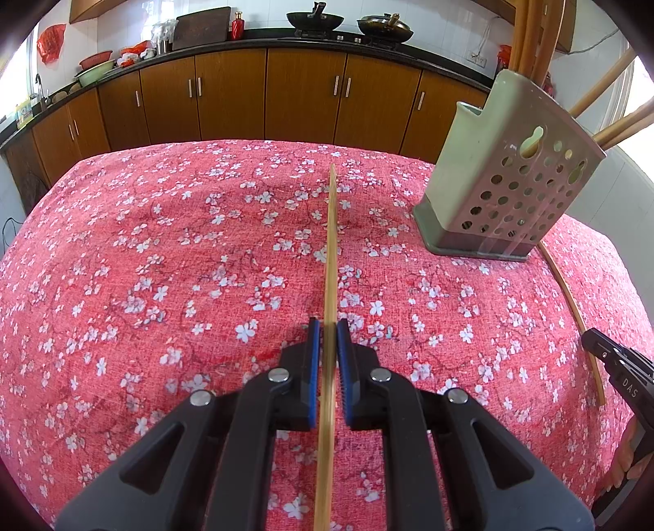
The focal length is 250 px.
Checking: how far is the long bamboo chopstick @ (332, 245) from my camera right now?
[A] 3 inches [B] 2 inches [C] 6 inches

C

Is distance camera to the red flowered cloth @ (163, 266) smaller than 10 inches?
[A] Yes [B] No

A

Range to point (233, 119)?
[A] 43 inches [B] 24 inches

A

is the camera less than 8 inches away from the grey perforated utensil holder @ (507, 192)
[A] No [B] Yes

B

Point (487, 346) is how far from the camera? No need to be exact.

5 inches

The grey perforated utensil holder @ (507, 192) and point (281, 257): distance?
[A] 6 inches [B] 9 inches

A

